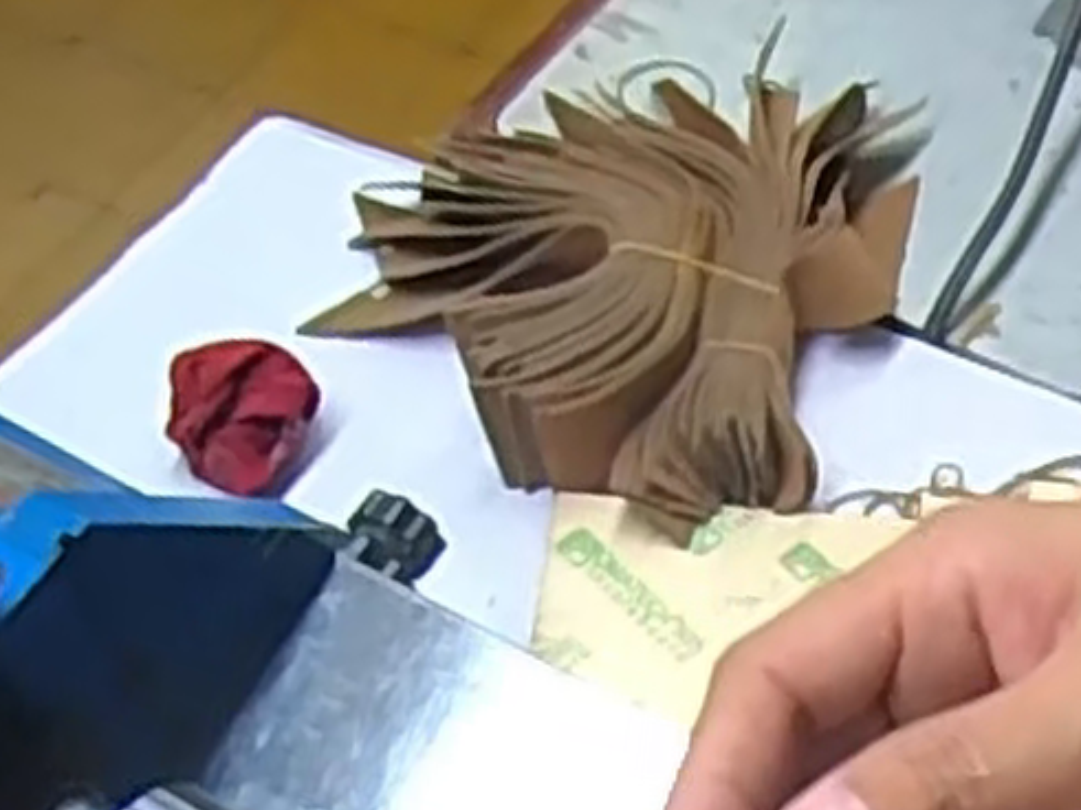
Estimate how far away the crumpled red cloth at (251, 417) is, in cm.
69.9
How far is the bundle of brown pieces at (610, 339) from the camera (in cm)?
74.1
